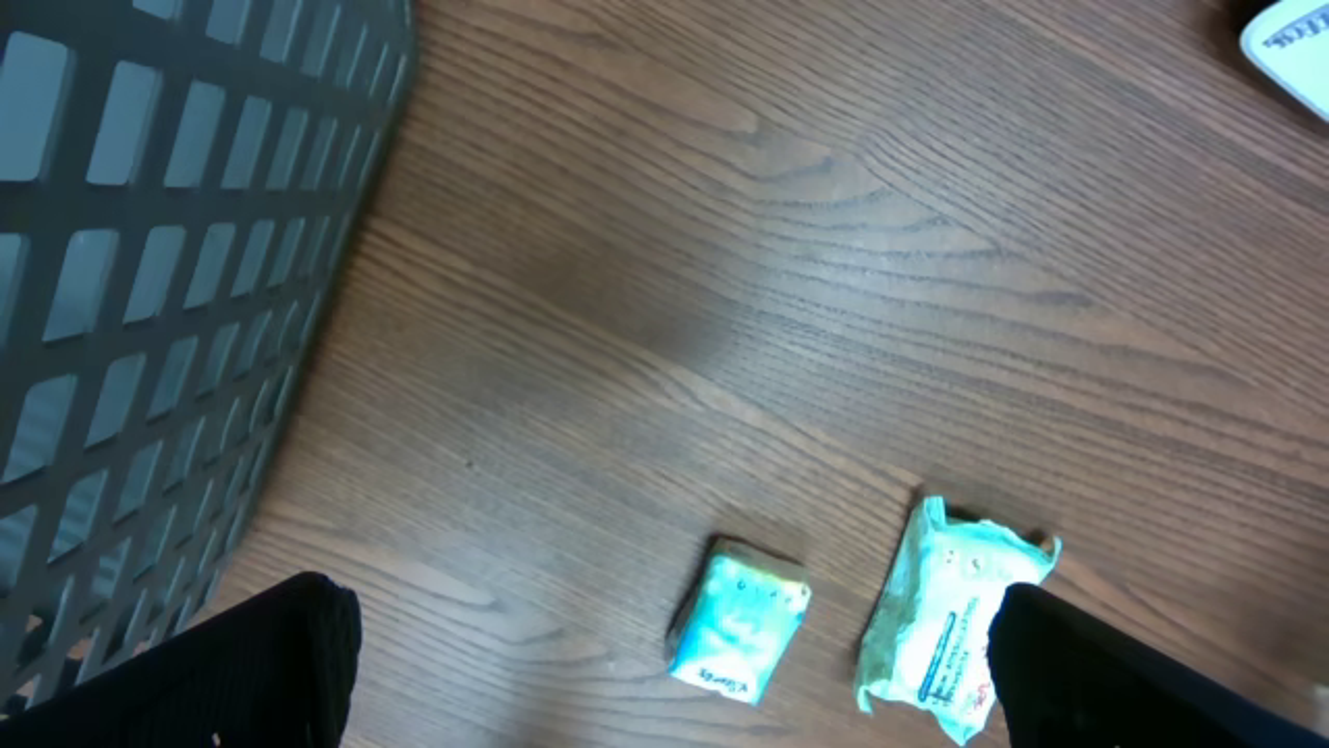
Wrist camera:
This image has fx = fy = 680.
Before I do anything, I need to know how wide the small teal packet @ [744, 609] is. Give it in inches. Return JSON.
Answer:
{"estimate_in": 2}
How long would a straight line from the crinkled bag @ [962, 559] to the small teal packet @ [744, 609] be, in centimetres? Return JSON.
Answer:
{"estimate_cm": 11}
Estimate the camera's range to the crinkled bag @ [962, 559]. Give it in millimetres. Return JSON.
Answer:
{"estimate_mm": 335}
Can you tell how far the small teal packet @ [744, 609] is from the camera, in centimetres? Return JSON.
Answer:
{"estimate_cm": 34}
